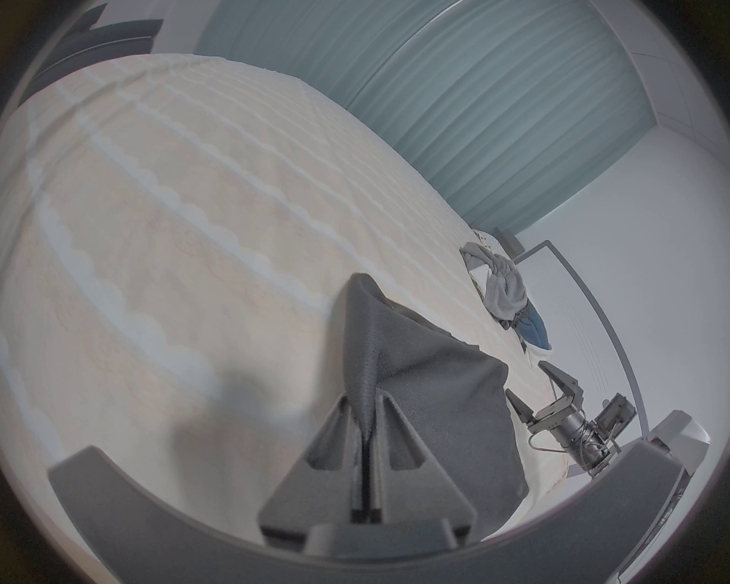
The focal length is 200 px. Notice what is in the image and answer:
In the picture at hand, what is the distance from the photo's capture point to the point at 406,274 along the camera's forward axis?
247 mm

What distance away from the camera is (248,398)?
0.080 meters

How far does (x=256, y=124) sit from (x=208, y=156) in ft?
0.443

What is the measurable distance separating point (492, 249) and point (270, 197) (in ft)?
4.208

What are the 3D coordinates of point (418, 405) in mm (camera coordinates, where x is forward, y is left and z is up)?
(136, -41, -87)

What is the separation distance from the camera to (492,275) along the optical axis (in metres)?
0.446

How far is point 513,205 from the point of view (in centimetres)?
128.9

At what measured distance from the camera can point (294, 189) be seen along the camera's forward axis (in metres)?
0.185

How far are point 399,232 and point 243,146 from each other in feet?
0.796

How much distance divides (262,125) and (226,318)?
0.293m

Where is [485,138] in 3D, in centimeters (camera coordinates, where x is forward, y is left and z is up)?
(100.5, -84.0, 107.1)

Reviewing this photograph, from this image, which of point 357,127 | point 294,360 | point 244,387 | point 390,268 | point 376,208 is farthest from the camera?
point 357,127

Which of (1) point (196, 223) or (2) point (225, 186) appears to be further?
(2) point (225, 186)

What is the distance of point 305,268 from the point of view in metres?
0.146

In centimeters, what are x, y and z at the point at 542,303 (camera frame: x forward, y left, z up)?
(98.6, -113.7, -7.0)

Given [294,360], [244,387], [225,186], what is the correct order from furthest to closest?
[225,186] > [294,360] > [244,387]

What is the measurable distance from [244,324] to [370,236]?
0.175 meters

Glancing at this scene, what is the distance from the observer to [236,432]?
6.8cm

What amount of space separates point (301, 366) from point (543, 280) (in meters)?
1.571

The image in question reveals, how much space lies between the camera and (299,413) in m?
0.092

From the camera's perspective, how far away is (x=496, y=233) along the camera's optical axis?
150.8cm

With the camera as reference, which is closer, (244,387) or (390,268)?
(244,387)
